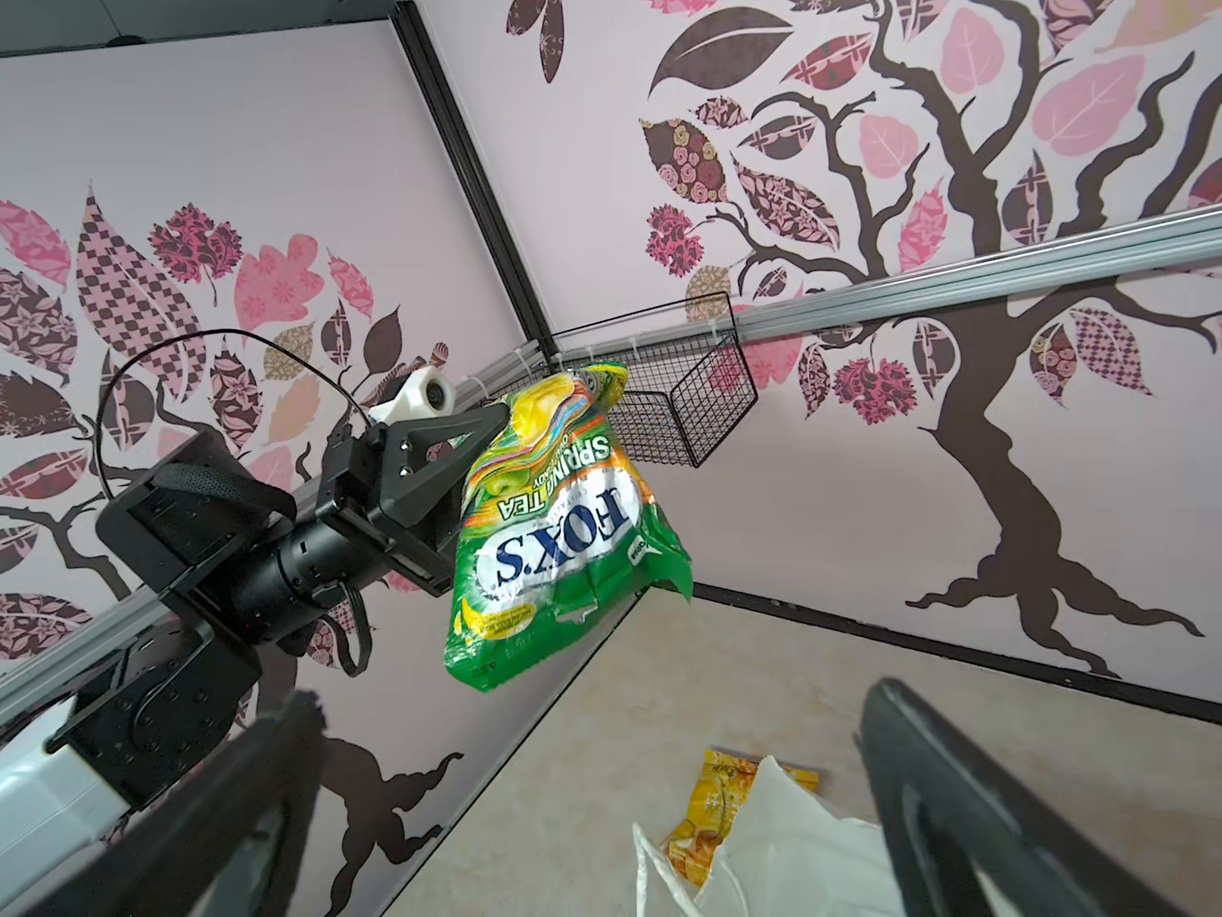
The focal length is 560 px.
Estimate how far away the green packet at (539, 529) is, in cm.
23.6
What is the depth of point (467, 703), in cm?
81.8
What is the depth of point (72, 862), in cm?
26.1
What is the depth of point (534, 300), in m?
0.898
